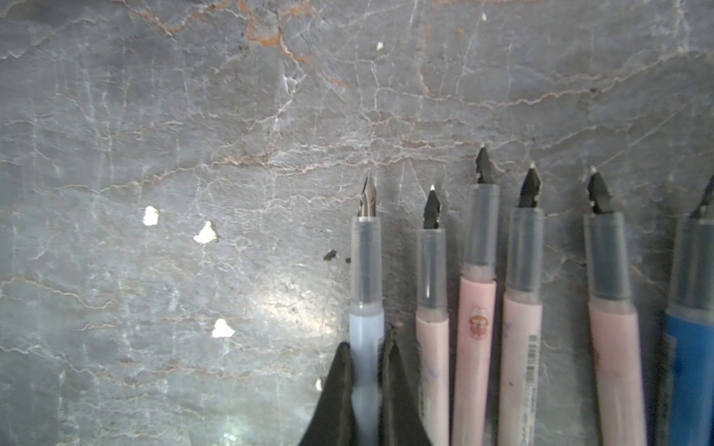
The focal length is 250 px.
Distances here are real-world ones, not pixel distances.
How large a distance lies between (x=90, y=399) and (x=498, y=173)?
0.214 m

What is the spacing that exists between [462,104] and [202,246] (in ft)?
0.405

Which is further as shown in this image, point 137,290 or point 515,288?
point 137,290

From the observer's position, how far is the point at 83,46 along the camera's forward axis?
0.121 meters

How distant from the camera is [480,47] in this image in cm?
9.6

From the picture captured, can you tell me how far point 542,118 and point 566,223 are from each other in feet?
0.122

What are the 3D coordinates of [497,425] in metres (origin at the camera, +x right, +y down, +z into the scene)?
(0.052, 0.076, 0.098)

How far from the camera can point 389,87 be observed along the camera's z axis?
101 millimetres

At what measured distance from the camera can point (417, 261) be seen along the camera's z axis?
96 millimetres

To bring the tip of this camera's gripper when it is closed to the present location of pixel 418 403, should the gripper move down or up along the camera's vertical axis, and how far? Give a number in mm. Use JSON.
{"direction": "down", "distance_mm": 20}

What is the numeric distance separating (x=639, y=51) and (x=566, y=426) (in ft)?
0.424

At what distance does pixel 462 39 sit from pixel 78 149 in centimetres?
18.2

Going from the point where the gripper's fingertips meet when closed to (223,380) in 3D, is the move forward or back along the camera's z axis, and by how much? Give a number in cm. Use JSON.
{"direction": "forward", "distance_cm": 1.8}

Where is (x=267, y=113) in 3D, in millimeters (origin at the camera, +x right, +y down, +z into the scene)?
(-41, -41, 108)

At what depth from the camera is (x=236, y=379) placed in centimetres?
11.2

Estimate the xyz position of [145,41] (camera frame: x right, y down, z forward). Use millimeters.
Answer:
(-101, -75, 116)

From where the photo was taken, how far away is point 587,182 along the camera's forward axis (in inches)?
3.59

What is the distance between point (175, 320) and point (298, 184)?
0.276 feet

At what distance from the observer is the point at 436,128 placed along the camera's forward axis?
98mm

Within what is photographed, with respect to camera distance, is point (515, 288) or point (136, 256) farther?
point (136, 256)

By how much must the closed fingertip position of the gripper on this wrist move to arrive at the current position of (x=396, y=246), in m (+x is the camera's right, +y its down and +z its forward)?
(0.013, -0.040, 0.006)

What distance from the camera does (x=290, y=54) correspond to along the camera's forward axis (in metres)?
0.106

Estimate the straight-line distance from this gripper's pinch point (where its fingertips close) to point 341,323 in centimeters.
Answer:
1.6

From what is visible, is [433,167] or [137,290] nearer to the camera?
[433,167]

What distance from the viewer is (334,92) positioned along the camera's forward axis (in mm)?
104
